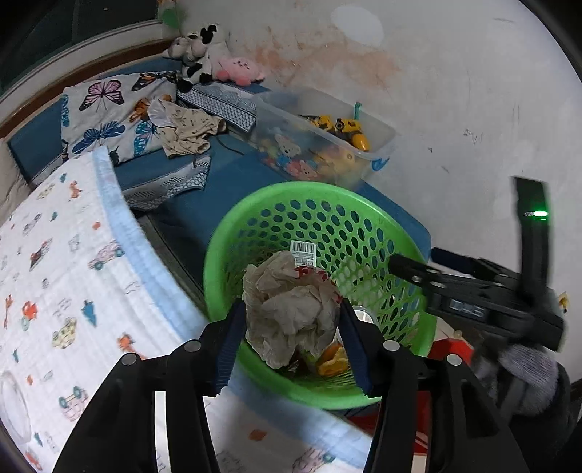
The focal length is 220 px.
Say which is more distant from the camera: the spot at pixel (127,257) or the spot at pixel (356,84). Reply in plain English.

Depth comparison of the spot at pixel (127,257) and the spot at pixel (356,84): the farther is the spot at pixel (356,84).

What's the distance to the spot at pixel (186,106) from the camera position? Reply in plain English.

The spot at pixel (186,106) has a depth from the camera of 33.0 inches.

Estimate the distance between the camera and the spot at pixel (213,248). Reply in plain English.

From where the picture was taken, the spot at pixel (213,248) is about 7.8 inches away.

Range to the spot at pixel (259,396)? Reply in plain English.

Seen from the camera, the spot at pixel (259,396) lies at a depth of 6.0 inches.

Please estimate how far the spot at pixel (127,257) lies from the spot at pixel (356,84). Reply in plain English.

The distance from the spot at pixel (127,257) to the spot at pixel (356,84) is 33.0 inches.

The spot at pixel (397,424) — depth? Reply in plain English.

Along the camera's viewing axis, the spot at pixel (397,424) is 1.5 inches out.

